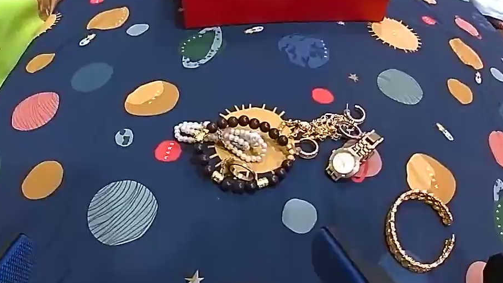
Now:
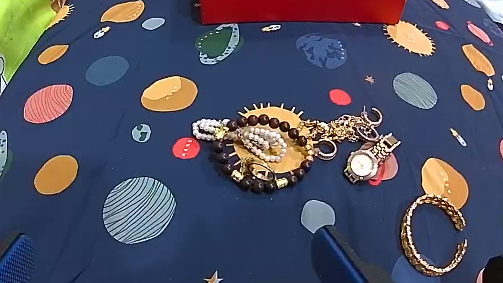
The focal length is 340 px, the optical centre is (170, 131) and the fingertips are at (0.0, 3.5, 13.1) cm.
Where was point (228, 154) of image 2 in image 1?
[208, 155]
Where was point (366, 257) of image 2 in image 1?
[357, 256]
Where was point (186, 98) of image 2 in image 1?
[169, 102]
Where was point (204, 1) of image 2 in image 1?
[187, 5]
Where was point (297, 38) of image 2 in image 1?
[279, 39]
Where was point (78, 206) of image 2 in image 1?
[63, 210]
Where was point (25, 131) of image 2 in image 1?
[13, 138]
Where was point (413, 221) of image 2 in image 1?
[398, 217]
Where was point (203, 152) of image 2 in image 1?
[185, 155]
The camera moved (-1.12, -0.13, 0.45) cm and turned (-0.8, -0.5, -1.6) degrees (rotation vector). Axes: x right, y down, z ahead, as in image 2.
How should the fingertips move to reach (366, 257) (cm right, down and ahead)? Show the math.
Match in image 1: (357, 256)
Lens distortion: too large to triangulate
Depth: about 17.5 cm
Right of the camera: about 12.2 cm
Down from the camera: about 7.8 cm
From the fingertips = (right, down, depth) - fingertips = (12.2, 7.8, 17.5) - (0.0, 3.5, 13.1) = (12.2, 4.3, 4.4) cm
Between the fingers? no
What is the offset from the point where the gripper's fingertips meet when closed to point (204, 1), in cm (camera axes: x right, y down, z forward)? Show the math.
Match in image 1: (187, 5)
Lens distortion: too large to triangulate
Depth: about 32.2 cm
Right of the camera: about 3.4 cm
Down from the camera: about -13.0 cm
From the fingertips = (right, down, depth) - fingertips = (3.4, -13.0, 32.2) - (0.0, 3.5, 13.1) = (3.4, -16.5, 19.1) cm
Between the fingers? no
